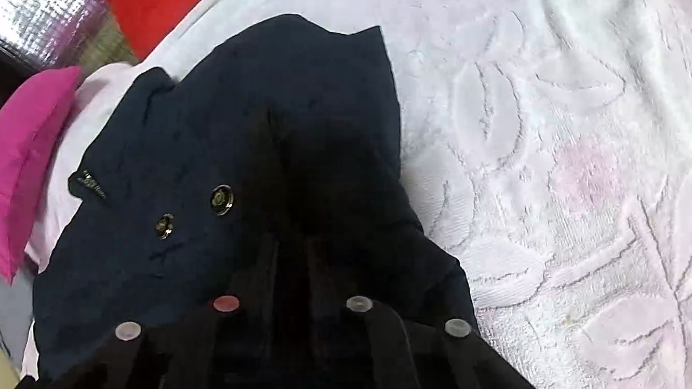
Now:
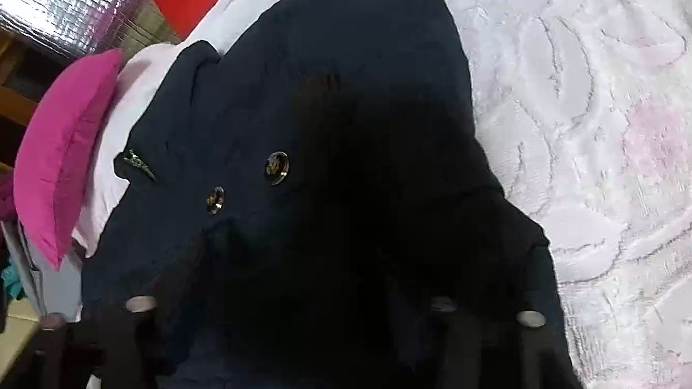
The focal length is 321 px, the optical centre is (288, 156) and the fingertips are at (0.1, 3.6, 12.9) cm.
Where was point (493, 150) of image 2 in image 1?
[420, 187]
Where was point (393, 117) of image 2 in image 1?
[322, 162]
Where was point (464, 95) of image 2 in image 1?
[391, 139]
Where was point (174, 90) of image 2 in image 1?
[128, 114]
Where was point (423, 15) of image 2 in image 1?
[362, 61]
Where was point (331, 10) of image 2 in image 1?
[280, 50]
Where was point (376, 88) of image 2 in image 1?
[309, 134]
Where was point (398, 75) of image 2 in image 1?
[330, 123]
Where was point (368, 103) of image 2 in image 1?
[304, 146]
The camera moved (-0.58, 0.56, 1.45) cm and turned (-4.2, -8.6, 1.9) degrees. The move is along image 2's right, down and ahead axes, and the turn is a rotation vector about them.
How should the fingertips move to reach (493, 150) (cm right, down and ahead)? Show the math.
Match in image 1: (420, 187)
Lens distortion: too large to triangulate
Depth by eye ≈ 12.2 cm
Right of the camera ≈ 9.1 cm
Down from the camera ≈ -0.3 cm
Offset = (right, down, depth) - fingertips = (9.1, -0.3, 12.2) - (0.1, 3.6, 12.9) = (9.0, -3.9, -0.7) cm
Between the fingers? no
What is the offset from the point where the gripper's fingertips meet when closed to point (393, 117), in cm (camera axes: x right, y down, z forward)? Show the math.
Match in image 1: (322, 162)
Lens distortion: too large to triangulate
Depth by eye ≈ 13.1 cm
Right of the camera ≈ 4.5 cm
Down from the camera ≈ -1.7 cm
Offset = (right, down, depth) - fingertips = (4.5, -1.7, 13.1) - (0.1, 3.6, 12.9) = (4.4, -5.3, 0.2) cm
Between the fingers? no
